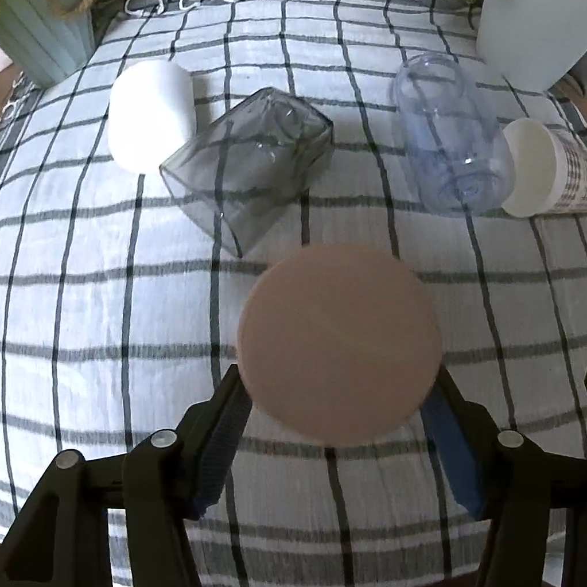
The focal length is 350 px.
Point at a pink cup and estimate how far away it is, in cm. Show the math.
Pixel: (339, 345)
Edges: (249, 294), (430, 388)
Size in pixels = √((430 − 249)² + (388 − 294)²) = 204 px
Actual size ≈ 5.1 cm
Depth = focal length × actual size / size in pixels = 350 × 5.1 / 204 = 8.7 cm
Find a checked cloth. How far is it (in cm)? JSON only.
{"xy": [54, 294], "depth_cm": 18.9}
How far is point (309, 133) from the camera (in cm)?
19.2
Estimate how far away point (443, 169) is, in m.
0.191
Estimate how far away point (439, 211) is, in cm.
22.8
